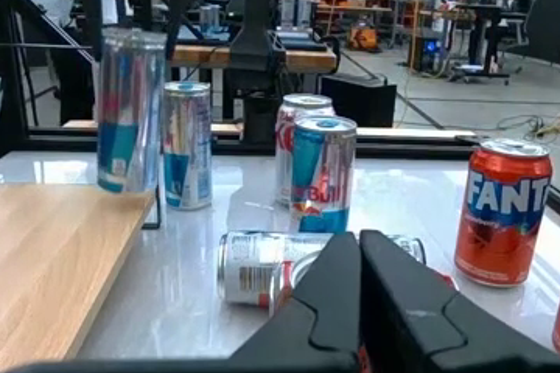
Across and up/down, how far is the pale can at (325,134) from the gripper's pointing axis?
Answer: 0.5 cm right, 5.7 cm down.
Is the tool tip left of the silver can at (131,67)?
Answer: No.
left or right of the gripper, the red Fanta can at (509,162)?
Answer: Right.
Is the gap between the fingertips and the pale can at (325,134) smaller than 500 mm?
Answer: Yes.
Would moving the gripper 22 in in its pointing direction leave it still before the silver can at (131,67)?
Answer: No.
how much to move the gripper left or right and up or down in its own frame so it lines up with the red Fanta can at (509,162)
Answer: 15.4 cm right, 7.6 cm down.
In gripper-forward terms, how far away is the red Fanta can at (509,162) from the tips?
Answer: About 29.4 cm.
